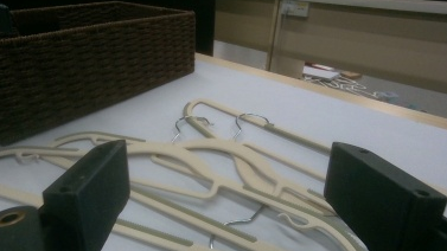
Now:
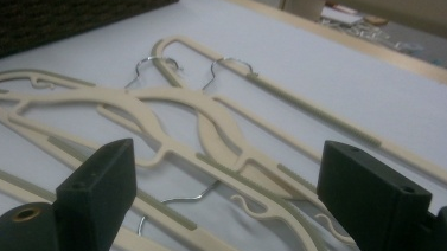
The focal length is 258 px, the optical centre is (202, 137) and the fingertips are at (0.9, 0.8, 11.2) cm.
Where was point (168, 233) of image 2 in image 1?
[235, 246]
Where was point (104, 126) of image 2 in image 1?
[161, 171]
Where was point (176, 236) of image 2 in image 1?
[242, 247]
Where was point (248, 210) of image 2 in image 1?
[293, 223]
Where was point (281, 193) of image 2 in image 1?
[315, 211]
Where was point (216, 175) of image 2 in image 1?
[262, 200]
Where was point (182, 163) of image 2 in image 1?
[230, 195]
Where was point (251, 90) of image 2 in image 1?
[271, 137]
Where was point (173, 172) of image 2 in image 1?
[226, 202]
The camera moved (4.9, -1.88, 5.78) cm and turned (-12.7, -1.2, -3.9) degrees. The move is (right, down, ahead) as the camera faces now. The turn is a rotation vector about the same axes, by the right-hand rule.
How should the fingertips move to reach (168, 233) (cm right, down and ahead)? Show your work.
In image 1: (235, 246)
Lens distortion: small
Without the rotation = (235, 246) rotated by (12.7, 1.2, 3.9) degrees = (233, 186)
Shift in x = 233 - 168 = 65 px
Pixels from centre = 233 - 202 = 31 px
Depth = (focal length · move right - pixels from centre · move ahead) / shift = (258 · 4.9 - 31 · 5.78) / 65 = (1264.2 - 179.18) / 65 = 1085.02 / 65 = 16.7 cm
Right of the camera = (x - centre x) · depth / focal length = (168 - 202) · 16.7 / 258 = -2.2 cm
Down from the camera = (y - centre y) · depth / focal length = (233 - 137) · 16.7 / 258 = 6.2 cm
Offset = (right, down, depth) - fingertips = (-2.2, 6.2, 16.7) - (0.9, 0.8, 11.2) = (-3.1, 5.4, 5.5) cm
Between the fingers? no
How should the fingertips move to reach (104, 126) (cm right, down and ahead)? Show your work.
In image 1: (161, 171)
Lens distortion: small
Without the rotation = (161, 171) rotated by (12.7, 1.2, 3.9) degrees = (166, 111)
Shift in x = 166 - 104 = 62 px
Pixels from centre = 166 - 202 = -36 px
Depth = (focal length · move right - pixels from centre · move ahead) / shift = (258 · 4.9 - (-36) · 5.78) / 62 = (1264.2 - (-208.08)) / 62 = 1472.28 / 62 = 23.7 cm
Right of the camera = (x - centre x) · depth / focal length = (104 - 202) · 23.7 / 258 = -9.0 cm
Down from the camera = (y - centre y) · depth / focal length = (126 - 137) · 23.7 / 258 = -1.0 cm
Offset = (right, down, depth) - fingertips = (-9.0, -1.0, 23.7) - (0.9, 0.8, 11.2) = (-9.9, -1.8, 12.5) cm
Between the fingers? no
